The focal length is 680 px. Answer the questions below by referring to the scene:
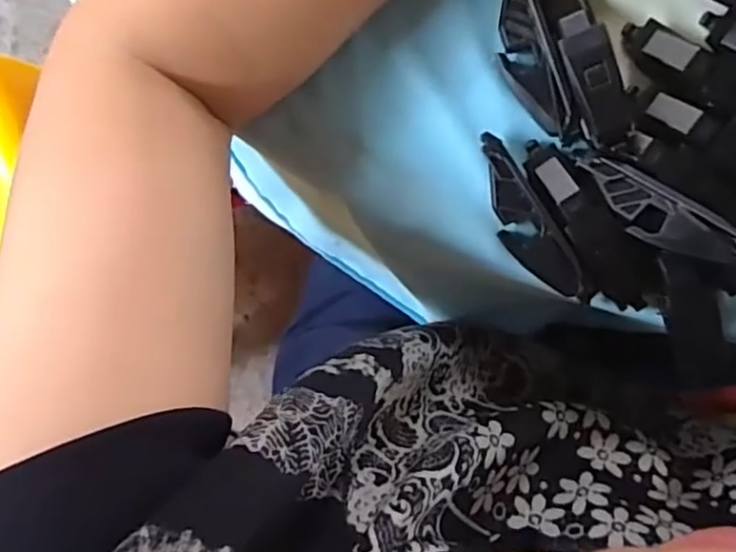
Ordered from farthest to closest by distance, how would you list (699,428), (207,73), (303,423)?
(699,428) → (207,73) → (303,423)

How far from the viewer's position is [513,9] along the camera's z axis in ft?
0.915

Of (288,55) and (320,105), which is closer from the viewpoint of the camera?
(288,55)

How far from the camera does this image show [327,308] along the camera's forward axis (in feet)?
1.909

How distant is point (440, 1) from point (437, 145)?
0.204 ft

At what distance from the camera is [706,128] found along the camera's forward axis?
10.34 inches

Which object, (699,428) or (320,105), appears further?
(699,428)

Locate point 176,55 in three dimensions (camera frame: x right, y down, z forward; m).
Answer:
(-0.072, -0.083, 0.255)

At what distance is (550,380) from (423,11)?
0.224m

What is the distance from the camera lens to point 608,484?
0.316 meters

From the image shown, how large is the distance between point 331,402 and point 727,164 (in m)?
0.180

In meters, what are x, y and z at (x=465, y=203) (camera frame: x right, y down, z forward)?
(0.043, -0.032, 0.297)

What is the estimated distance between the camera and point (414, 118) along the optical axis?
297mm

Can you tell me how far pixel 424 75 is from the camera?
0.298 m

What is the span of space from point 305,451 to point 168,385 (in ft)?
0.164

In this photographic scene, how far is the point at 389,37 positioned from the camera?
298mm

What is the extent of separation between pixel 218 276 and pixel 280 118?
94 mm

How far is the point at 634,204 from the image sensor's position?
0.267 m

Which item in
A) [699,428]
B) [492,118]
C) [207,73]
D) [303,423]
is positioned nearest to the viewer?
[303,423]

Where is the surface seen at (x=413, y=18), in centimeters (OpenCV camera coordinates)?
(2.0, -11.3, 29.7)

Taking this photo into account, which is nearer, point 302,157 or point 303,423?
point 303,423

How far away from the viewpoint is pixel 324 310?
0.582 metres

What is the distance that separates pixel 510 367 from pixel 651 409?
0.084 m
